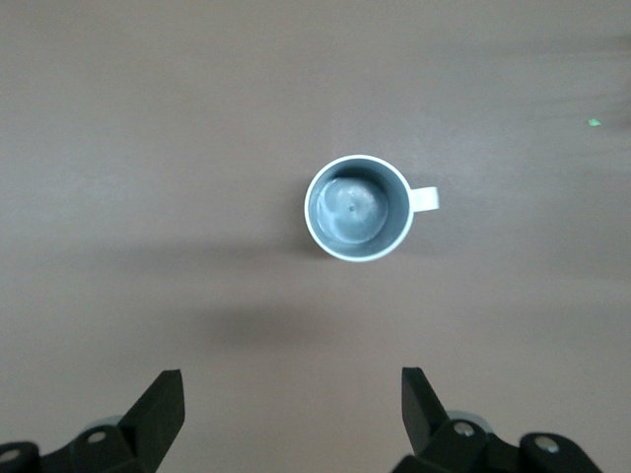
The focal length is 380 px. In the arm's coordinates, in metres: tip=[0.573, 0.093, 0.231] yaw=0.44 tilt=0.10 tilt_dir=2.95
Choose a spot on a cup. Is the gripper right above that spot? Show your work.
Cup: pixel (362, 204)
Where the gripper would land: (323, 283)
Offset right in the image ≈ 0.039 m
Offset up in the image ≈ 0.080 m
Image right, in the arm's axes = (cos(yaw), sin(yaw)) = (cos(0.44), sin(0.44)) = (0.905, 0.426)
Image up, in the arm's axes = (-sin(yaw), cos(yaw)) = (-0.426, 0.905)
Move = offset right * image right + offset up * image up = 0.039 * (0.905, 0.426) + 0.080 * (-0.426, 0.905) = (0.001, 0.089) m
New position = tip + move = (0.573, 0.093) + (0.001, 0.089) = (0.574, 0.182) m
Distance to move = sqrt(0.001^2 + 0.089^2) = 0.089 m
Lined up (within 0.02 m)? 0.089 >= 0.02, so no
